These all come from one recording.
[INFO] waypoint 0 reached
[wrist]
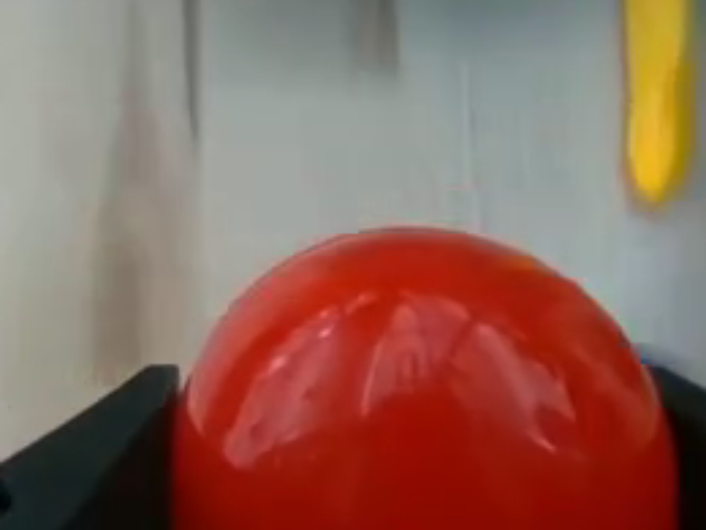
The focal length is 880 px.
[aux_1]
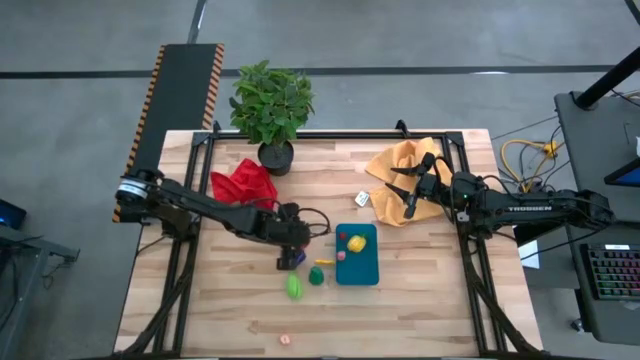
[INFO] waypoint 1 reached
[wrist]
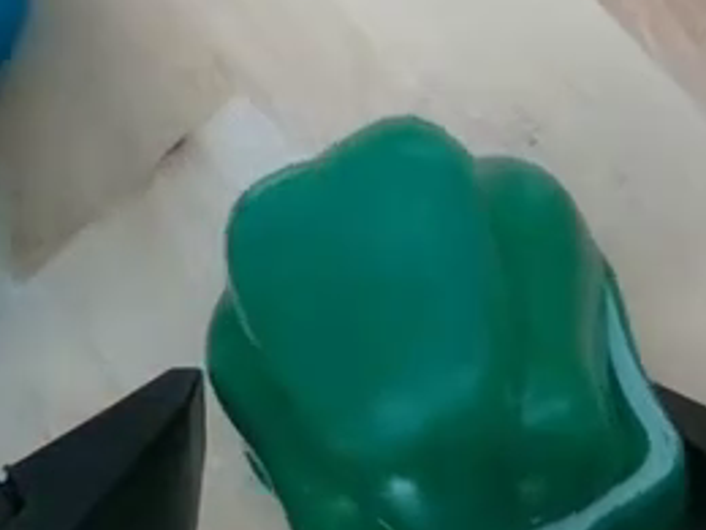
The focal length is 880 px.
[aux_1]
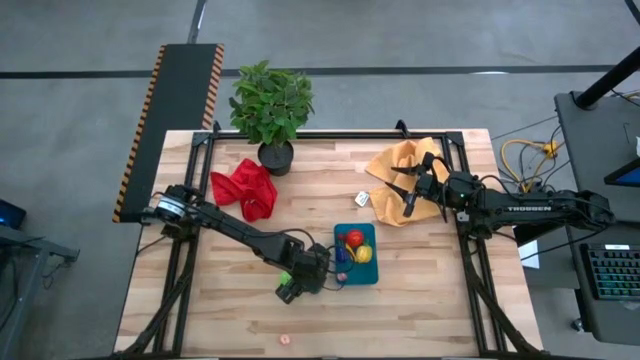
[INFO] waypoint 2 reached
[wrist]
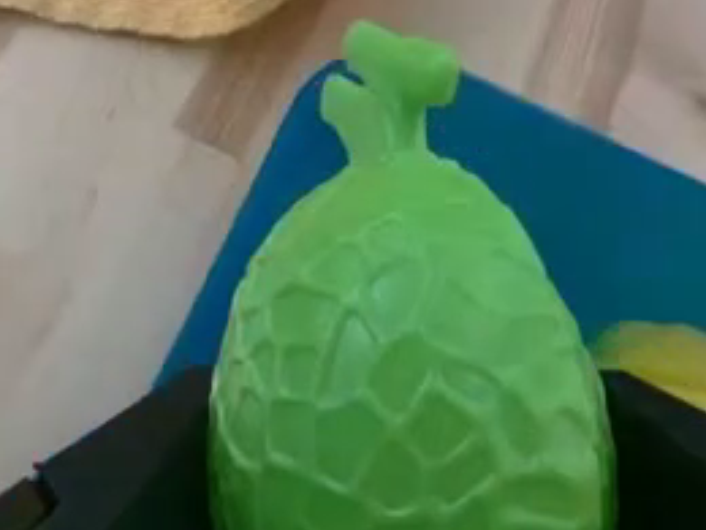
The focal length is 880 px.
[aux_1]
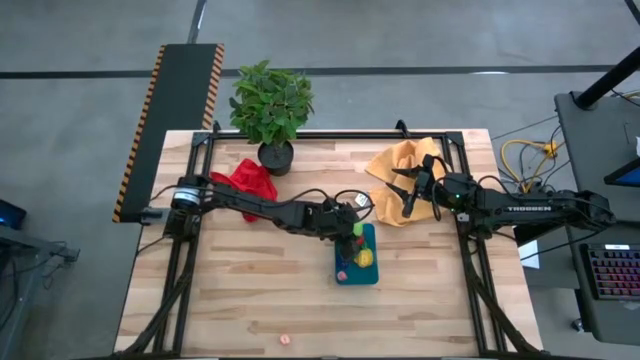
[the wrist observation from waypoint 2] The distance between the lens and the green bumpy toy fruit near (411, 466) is 8.1 cm.
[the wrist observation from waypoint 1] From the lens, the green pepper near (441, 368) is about 7.9 cm away.
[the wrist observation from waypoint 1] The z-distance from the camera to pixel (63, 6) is 13.9 cm.
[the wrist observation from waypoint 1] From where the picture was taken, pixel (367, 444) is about 7.8 cm away.
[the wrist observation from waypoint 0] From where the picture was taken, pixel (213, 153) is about 20.4 cm away.
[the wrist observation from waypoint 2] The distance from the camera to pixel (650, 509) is 8.9 cm.
